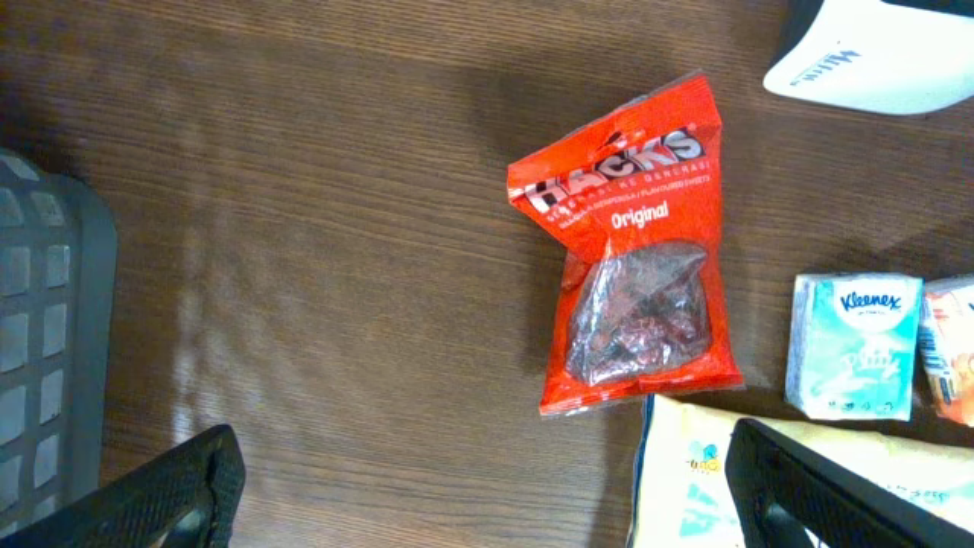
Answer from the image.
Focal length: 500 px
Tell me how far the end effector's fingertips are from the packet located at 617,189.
about 158 millimeters
